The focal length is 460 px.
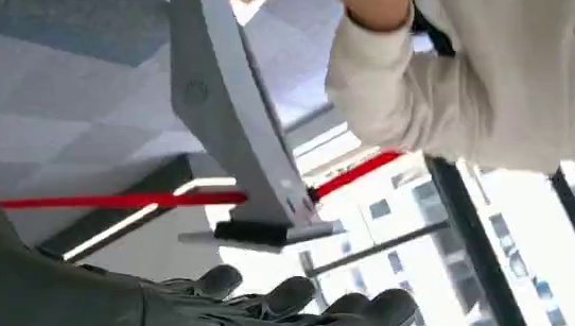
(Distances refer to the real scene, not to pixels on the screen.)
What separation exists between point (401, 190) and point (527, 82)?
2.958m

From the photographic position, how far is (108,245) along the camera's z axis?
11.527 ft

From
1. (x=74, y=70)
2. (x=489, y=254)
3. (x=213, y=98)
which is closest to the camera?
(x=213, y=98)

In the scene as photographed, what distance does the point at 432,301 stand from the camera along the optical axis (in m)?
3.389

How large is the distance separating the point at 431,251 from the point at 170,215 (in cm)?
195.1

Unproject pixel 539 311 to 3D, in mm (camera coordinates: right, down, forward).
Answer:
(1571, 927, 2791)

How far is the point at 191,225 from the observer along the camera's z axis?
10.437 ft

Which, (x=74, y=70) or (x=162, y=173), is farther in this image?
(x=162, y=173)

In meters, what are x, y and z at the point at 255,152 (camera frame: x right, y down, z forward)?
(-0.087, -0.027, 1.242)

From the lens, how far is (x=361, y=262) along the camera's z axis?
12.197 feet

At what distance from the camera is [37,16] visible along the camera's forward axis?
5.040ft

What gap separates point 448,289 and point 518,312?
565 mm

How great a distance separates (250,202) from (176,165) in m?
2.203

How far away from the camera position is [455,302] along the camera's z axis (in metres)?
3.297

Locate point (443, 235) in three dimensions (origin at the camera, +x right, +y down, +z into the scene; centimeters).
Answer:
(116.2, 53.8, 338.0)

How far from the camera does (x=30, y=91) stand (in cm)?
190.1

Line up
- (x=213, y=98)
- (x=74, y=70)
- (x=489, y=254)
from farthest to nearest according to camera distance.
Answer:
(x=489, y=254)
(x=74, y=70)
(x=213, y=98)

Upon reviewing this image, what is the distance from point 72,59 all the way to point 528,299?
9.409 ft

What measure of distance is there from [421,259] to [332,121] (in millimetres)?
1265

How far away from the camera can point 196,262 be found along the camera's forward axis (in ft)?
10.304

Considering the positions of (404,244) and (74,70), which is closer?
(74,70)

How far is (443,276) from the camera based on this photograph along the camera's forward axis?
3.357 metres

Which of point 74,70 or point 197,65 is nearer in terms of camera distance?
point 197,65
